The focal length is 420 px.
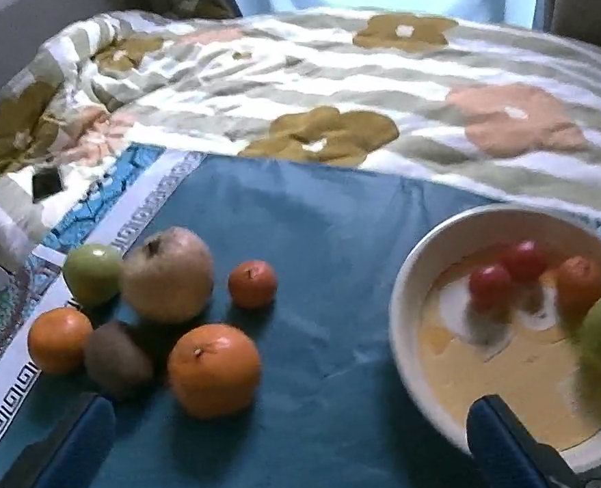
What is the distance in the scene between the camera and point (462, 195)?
35.9 cm

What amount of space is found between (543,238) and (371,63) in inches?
30.97

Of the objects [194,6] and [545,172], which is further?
[194,6]

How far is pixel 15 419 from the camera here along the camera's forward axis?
27.4cm

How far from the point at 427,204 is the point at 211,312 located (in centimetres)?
20.5

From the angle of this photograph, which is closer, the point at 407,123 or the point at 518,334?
the point at 518,334

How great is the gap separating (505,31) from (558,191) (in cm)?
62.4

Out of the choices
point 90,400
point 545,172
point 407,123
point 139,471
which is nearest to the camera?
point 90,400

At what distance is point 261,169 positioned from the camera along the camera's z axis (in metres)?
0.43

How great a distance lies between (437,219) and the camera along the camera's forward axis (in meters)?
0.34

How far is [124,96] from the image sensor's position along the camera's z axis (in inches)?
41.62

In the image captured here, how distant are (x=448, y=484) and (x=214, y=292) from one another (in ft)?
0.74

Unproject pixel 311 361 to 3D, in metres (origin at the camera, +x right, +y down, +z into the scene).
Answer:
(0.008, 0.079, 0.276)

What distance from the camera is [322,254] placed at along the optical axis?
0.34m

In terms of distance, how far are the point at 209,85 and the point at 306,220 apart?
0.79 metres

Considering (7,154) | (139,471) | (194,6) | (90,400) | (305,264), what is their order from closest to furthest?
(90,400) < (139,471) < (305,264) < (7,154) < (194,6)

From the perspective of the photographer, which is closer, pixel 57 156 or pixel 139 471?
pixel 139 471

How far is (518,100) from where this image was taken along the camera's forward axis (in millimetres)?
761

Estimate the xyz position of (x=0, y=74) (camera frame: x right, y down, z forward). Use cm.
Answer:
(-98.7, -59.5, 105.2)

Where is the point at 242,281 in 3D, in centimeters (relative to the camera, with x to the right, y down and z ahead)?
(-4.2, 2.7, 29.9)

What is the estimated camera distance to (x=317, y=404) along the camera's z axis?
0.26m

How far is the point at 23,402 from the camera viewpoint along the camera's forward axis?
0.933 feet

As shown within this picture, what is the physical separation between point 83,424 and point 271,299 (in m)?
0.22
